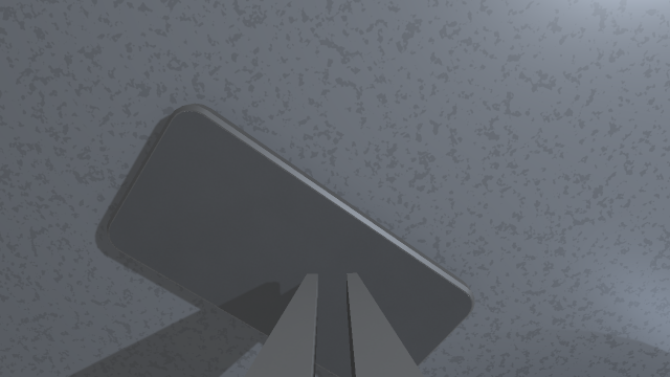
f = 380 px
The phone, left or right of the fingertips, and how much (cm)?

2.4 cm left

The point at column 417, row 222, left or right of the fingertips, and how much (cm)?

3.6 cm right

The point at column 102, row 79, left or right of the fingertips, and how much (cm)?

8.6 cm left

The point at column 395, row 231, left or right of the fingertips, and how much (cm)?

2.7 cm right

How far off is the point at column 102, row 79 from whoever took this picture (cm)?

14.3 cm

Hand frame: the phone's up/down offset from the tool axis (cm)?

1.5 cm up

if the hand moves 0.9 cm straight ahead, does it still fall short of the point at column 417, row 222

Yep

